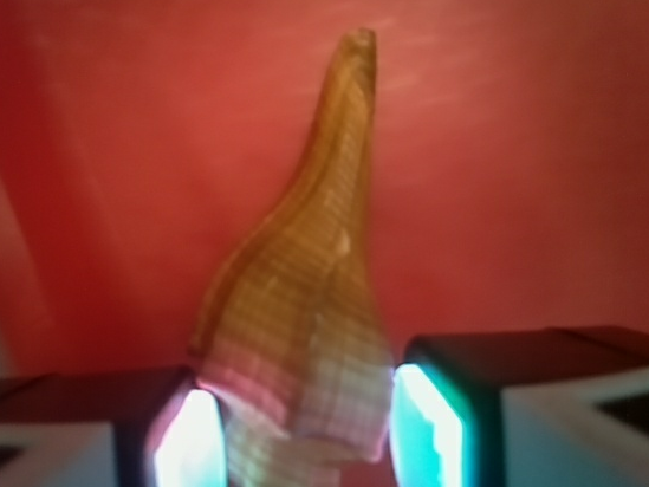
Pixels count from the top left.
the depth at the point at (x=555, y=83)? Tell me briefly. Answer: Around 3.1 inches.
Work out how far the point at (x=628, y=123) is from the point at (x=414, y=297). Tell me briefly. Answer: About 2.4 inches apart.
Could you estimate how far the point at (x=579, y=208) is from the camera? Tell me briefly. Answer: Maybe 3.3 inches.
distance the point at (x=43, y=6) and the point at (x=579, y=208)
Tell me briefly. Answer: Around 4.7 inches.
what is distance of the point at (x=628, y=123) to the camera
Tell me briefly. Answer: Approximately 3.2 inches.
Quick one: depth of the point at (x=635, y=49)? Answer in a sentence. Answer: That's 3.2 inches.
Tell me the distance between the camera and the point at (x=414, y=297). Tell me briefly. Answer: 3.3 inches.
